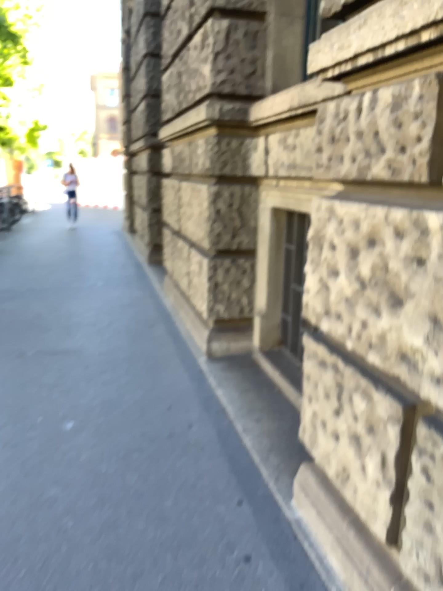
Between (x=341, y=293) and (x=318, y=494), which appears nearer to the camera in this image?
(x=341, y=293)

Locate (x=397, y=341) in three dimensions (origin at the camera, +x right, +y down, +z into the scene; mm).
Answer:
(453, 125, 1306)

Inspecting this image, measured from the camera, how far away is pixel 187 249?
4164 millimetres

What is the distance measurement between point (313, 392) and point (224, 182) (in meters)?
1.96

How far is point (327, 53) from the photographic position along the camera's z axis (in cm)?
158

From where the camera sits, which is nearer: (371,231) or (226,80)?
(371,231)

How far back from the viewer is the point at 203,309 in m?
3.74

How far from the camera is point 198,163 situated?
3.81 m

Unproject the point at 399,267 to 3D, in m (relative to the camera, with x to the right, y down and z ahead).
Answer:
(0.45, -0.07, 1.29)

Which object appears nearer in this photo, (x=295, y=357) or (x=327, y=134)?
(x=327, y=134)

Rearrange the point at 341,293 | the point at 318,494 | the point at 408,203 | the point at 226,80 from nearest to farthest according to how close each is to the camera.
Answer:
the point at 408,203 < the point at 341,293 < the point at 318,494 < the point at 226,80

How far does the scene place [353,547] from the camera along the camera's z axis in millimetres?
1600

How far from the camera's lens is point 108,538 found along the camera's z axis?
1922 millimetres

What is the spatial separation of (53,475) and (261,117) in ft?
7.43

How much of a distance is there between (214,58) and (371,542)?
2872mm

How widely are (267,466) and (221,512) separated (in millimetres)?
370

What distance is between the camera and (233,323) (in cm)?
368

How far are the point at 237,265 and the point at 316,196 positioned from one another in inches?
46.0

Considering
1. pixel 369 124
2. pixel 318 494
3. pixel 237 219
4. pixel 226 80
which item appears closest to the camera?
pixel 369 124

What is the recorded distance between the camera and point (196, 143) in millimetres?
3797

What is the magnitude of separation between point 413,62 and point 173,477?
189cm

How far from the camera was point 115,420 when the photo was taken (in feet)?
9.25

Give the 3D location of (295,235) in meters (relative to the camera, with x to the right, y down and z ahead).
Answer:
(0.47, -0.38, 3.27)
